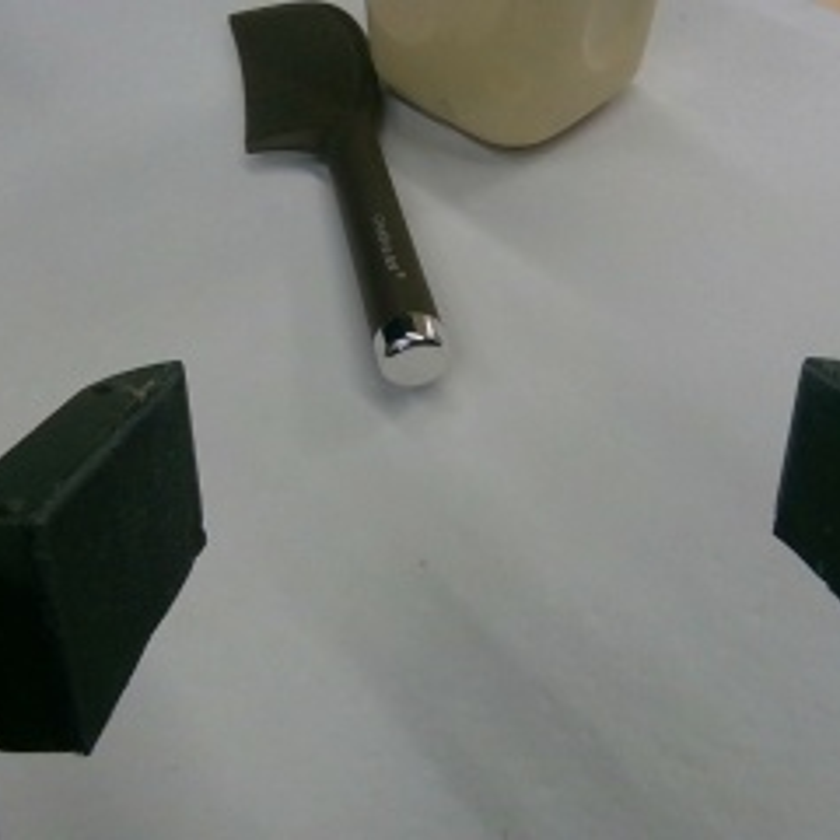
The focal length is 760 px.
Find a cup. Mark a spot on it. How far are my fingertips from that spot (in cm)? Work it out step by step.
Where the fingertips would meet: at (495, 478), depth ≈ 11.2 cm
Cup: at (509, 57), depth ≈ 23.3 cm
Forward = object depth - fingertip depth = 23.3 - 11.2 = 12.1 cm
Right of the fingertips ≈ 1.4 cm
Down from the fingertips ≈ -12.1 cm
Total distance = √(forward² + right² + down²) = √(12.1² + 1.4² + (-12.1)²) = 17.2 cm
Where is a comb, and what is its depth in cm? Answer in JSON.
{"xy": [351, 166], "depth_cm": 23.9}
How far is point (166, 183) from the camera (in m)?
0.256
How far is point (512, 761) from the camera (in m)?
0.151
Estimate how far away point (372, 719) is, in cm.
15.6
